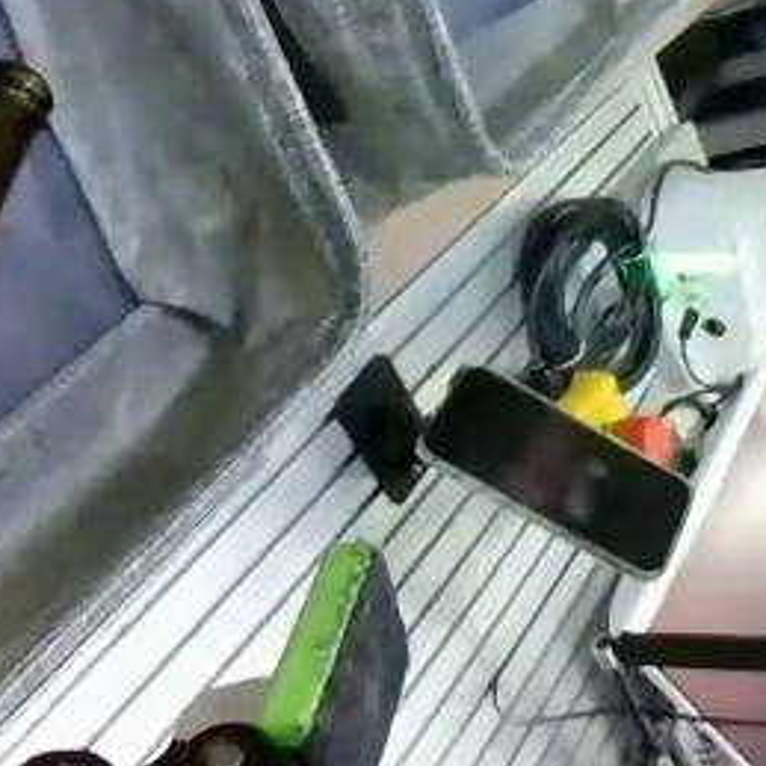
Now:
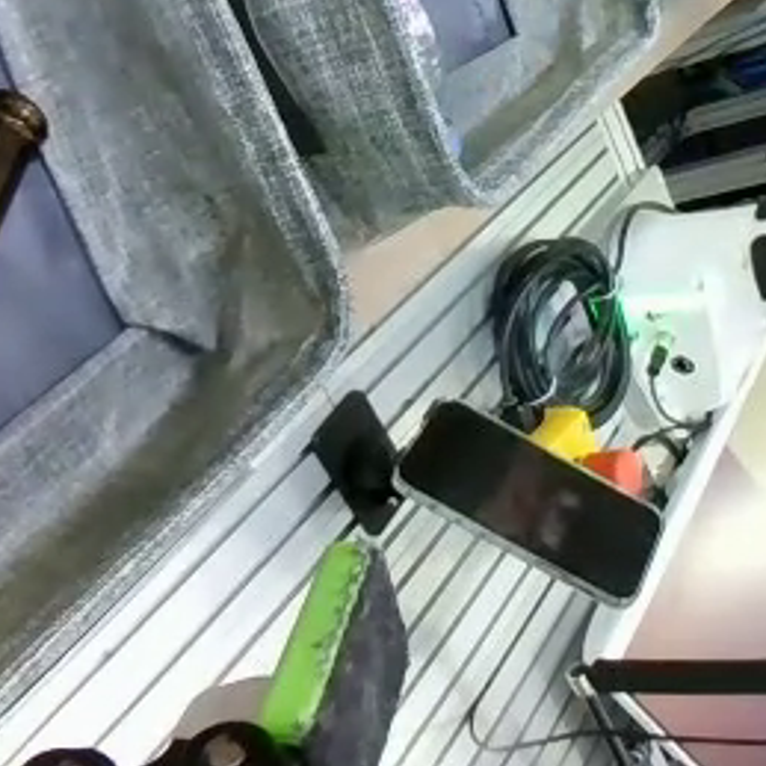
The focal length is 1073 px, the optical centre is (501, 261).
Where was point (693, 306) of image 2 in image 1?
[726, 267]
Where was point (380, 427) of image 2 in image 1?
[405, 392]
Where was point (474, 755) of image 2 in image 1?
[496, 727]
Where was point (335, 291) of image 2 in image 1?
[355, 268]
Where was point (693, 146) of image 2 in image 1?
[727, 98]
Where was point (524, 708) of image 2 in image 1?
[547, 680]
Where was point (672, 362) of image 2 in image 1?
[704, 324]
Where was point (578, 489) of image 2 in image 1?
[605, 458]
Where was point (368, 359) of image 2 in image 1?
[392, 323]
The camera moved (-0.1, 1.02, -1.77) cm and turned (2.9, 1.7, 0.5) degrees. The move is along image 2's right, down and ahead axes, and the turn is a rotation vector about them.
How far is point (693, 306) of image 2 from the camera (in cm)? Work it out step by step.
Same point in image 1: (726, 267)
Lens distortion: small
Corrected for the turn = (726, 267) rotated by (-2.9, -1.7, -0.5) degrees = (694, 319)
Disparity in y = 319 - 306 = 13 px
Pixels from centre = 319 - 261 = 58 px
Depth = (focal length * move down - pixels from centre * move ahead) / disparity = (1073 * 1.02 - 58 * (-1.77)) / 13 = (1094.46 - (-102.66)) / 13 = 1197.12 / 13 = 92.1 cm
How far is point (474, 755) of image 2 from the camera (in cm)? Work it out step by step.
Same point in image 1: (496, 727)
Lens distortion: too large to triangulate
Depth by eye ≈ 71.7 cm
